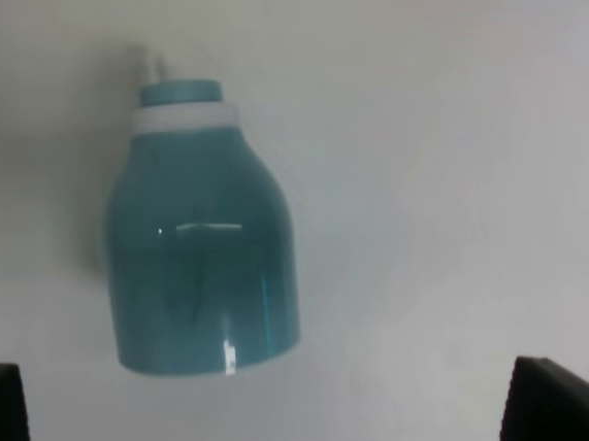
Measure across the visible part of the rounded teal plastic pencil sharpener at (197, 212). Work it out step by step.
True size ≈ 8.8 cm
Opposite edges: (188, 79), (208, 372)
Size in pixels = √((208 - 188)² + (372 - 79)²) = 294 px
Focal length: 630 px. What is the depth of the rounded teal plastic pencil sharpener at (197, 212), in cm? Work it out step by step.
Depth = focal length × true size / size in pixels = 630 × 8.8 / 294 = 18.9 cm
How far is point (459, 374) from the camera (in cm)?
28.3
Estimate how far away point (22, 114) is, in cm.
25.6
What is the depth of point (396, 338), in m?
0.279
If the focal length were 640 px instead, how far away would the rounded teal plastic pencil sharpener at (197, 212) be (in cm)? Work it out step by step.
Depth = focal length × true size / size in pixels = 640 × 8.8 / 294 = 19.2 cm
